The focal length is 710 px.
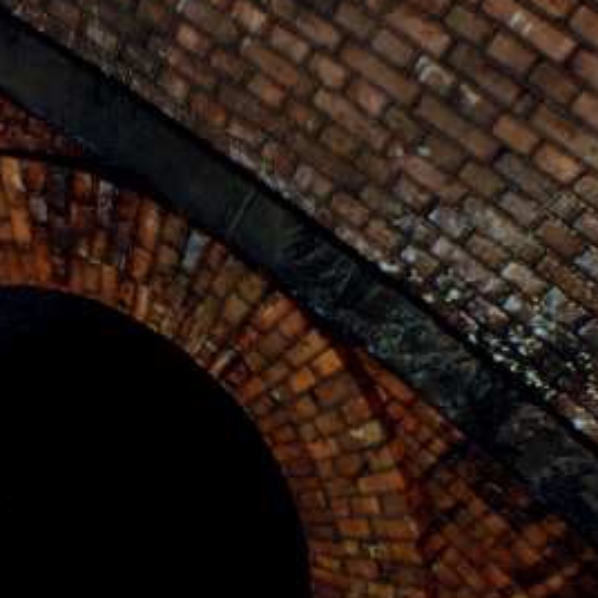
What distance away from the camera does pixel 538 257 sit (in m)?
2.79

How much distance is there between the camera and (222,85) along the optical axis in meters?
3.05

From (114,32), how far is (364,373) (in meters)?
1.73

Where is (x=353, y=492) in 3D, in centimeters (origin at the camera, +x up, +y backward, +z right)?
(-89, -317, 24)

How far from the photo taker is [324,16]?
113 inches

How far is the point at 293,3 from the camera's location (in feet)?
9.49

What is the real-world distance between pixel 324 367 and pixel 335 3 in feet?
4.42

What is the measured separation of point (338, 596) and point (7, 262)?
241 cm

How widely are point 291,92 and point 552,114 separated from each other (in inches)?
37.5

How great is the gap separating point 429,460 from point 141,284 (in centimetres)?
158

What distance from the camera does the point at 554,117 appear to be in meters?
2.69

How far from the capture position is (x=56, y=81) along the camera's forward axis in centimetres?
310

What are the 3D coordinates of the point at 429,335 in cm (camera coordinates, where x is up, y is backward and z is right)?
(-17, -290, 50)

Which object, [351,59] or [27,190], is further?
[27,190]

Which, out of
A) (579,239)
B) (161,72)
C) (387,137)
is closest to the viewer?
(579,239)

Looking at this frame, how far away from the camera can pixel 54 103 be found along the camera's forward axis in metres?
3.14

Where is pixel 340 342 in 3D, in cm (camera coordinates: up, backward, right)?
(-21, -313, 17)

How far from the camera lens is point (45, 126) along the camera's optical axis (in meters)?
3.30

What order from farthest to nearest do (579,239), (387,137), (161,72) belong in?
1. (161,72)
2. (387,137)
3. (579,239)

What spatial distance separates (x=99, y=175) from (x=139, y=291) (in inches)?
23.1

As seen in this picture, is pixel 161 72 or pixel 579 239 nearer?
pixel 579 239

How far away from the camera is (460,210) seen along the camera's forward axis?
9.45 ft
